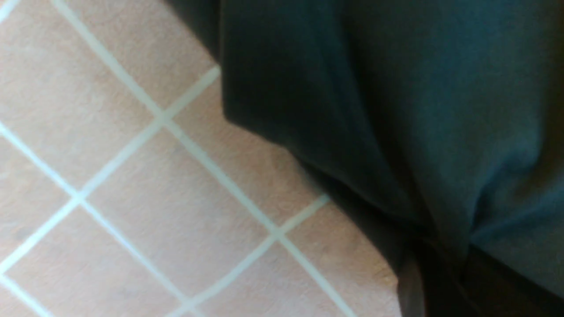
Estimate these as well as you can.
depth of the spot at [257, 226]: 120 mm.
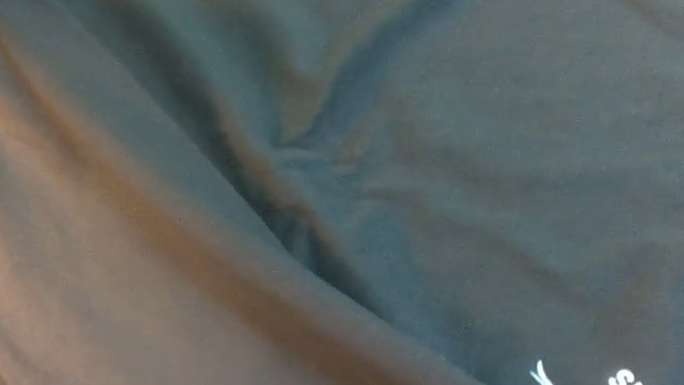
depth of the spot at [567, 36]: 427 mm.
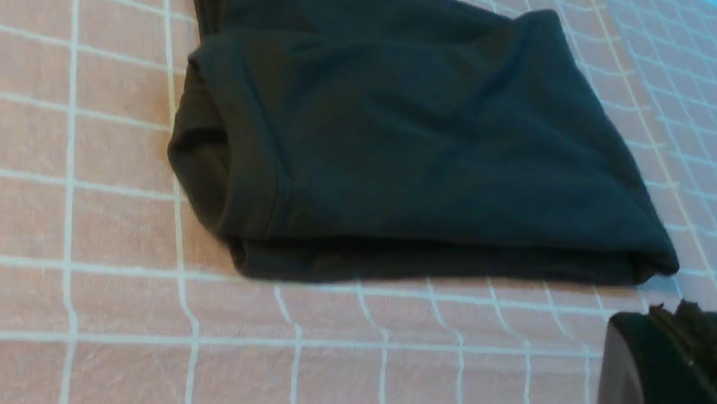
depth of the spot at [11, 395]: 290 mm.
